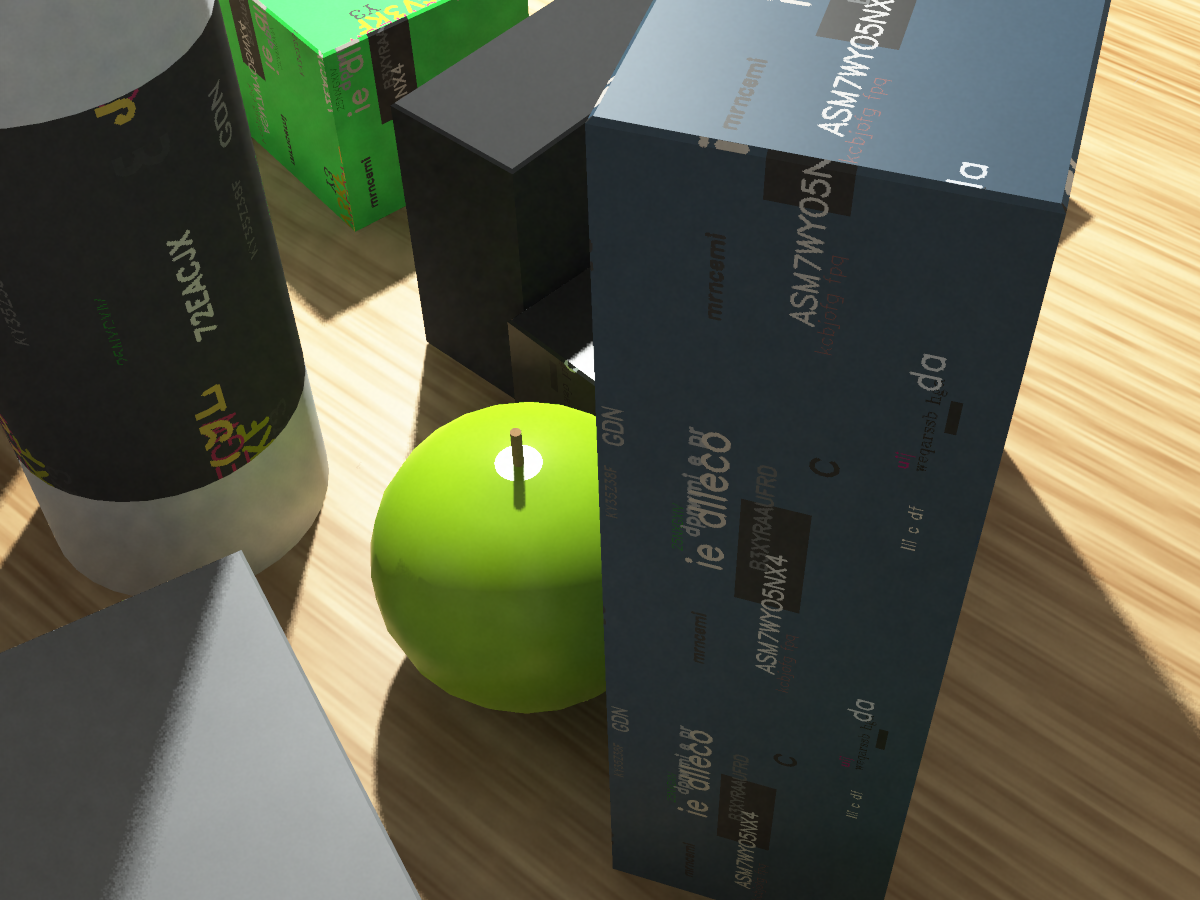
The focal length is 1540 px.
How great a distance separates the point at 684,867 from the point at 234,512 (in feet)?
0.466

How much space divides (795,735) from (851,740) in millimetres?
11

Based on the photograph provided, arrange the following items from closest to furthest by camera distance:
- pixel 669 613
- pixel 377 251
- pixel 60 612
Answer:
pixel 669 613 < pixel 60 612 < pixel 377 251

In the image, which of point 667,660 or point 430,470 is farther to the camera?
point 430,470

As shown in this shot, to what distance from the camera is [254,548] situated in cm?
39.9

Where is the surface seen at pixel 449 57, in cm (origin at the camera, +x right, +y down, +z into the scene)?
(-4.6, -12.1, 47.5)

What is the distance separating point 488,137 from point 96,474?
0.125 meters

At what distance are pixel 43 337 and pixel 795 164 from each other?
0.202 meters

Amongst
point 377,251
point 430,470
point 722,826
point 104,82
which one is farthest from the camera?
point 377,251

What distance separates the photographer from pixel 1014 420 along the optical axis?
435 mm

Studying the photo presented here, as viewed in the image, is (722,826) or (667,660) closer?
(667,660)

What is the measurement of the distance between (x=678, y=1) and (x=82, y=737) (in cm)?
19.5

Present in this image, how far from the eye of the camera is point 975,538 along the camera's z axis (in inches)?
8.89

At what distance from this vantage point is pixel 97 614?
13.02 inches

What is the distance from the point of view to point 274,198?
0.507m

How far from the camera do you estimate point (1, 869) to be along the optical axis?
0.292m

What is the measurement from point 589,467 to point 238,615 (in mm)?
82

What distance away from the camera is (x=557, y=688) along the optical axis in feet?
1.123

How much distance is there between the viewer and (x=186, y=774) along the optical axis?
30.5cm

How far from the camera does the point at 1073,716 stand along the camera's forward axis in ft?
1.220

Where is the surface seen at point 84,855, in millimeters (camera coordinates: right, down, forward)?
(-98, 77, 294)

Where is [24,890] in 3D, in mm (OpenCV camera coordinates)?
(-108, 83, 290)
